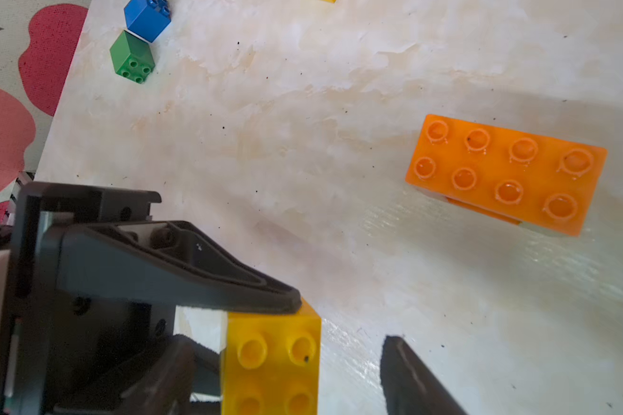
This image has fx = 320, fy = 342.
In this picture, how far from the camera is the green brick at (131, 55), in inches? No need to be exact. Approximately 14 inches.
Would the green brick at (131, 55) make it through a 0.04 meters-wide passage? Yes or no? no
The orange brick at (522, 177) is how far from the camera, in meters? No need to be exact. I'd estimate 0.13 meters.
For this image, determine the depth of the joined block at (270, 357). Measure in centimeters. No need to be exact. About 10 centimeters from the camera.
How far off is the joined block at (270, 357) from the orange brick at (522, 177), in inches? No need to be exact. My estimate is 5 inches.
